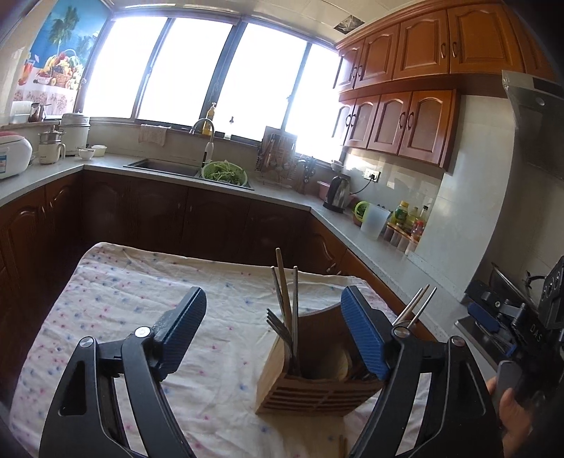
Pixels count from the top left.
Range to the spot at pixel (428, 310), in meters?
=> Approx. 0.482 m
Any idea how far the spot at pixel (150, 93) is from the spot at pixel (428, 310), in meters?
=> Approx. 2.266 m
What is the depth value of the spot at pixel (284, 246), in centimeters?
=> Approx. 136.5 cm
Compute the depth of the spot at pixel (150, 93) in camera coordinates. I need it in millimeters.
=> Approx. 1393 mm
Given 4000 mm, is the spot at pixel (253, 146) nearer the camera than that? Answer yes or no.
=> Yes
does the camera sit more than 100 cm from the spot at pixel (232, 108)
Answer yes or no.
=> Yes
